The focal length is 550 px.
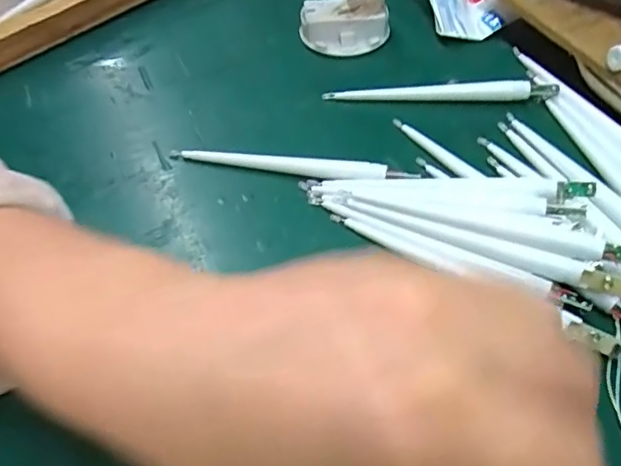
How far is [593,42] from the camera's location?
1.072 ft

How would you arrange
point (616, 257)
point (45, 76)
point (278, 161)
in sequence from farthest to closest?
point (45, 76) → point (278, 161) → point (616, 257)

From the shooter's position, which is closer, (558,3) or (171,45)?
(558,3)

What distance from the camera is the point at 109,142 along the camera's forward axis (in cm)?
34.3

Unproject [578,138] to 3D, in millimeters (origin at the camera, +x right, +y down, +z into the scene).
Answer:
(158, -56, 323)

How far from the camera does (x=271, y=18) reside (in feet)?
1.395

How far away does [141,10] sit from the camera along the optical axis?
440 millimetres

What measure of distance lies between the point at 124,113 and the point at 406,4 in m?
0.222

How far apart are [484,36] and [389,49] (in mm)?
69

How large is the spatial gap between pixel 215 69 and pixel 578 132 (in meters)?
0.238

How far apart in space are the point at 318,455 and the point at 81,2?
0.399m

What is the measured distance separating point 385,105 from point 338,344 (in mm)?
257

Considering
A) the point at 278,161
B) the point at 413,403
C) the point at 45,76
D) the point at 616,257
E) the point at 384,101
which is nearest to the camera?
the point at 413,403

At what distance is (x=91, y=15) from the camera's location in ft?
1.370

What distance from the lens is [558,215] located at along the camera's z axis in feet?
0.857

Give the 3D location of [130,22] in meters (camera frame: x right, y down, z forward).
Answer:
(-0.137, -0.159, 0.431)

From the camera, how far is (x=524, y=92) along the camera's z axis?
33.9 centimetres

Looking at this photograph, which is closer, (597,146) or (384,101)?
(597,146)

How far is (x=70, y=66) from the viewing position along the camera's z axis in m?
0.394

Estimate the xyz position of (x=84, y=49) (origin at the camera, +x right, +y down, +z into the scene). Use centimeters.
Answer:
(-16.3, -13.2, 41.0)

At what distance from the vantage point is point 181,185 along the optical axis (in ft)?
1.064

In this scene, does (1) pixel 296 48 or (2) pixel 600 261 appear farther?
(1) pixel 296 48

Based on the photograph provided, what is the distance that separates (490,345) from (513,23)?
326 mm
